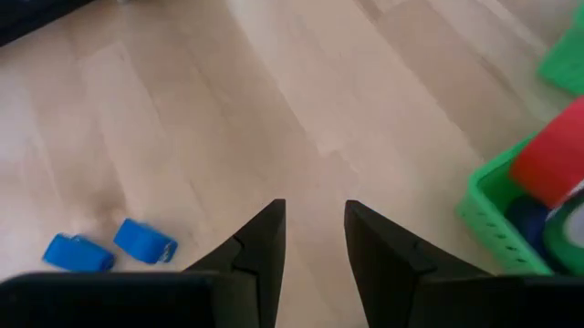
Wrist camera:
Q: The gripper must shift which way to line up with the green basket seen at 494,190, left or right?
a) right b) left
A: a
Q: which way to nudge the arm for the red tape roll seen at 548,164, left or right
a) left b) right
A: b
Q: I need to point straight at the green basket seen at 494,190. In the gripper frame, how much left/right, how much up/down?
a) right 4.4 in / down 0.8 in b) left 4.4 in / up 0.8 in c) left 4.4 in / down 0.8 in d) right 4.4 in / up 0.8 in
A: a
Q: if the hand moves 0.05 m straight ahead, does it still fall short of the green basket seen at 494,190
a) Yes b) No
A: a
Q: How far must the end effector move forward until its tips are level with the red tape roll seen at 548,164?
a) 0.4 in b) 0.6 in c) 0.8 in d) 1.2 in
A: d
